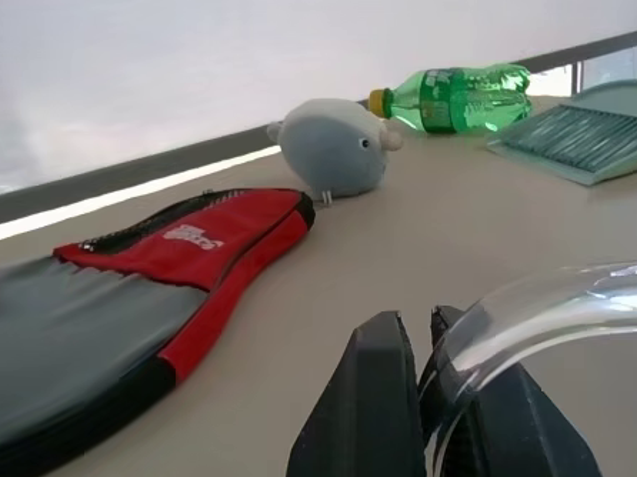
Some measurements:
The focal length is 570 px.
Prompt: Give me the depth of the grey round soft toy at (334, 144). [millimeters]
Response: 410

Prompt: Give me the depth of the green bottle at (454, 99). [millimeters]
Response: 549

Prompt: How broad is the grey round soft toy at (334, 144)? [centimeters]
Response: 7.4

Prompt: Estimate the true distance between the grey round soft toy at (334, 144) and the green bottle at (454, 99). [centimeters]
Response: 19.4

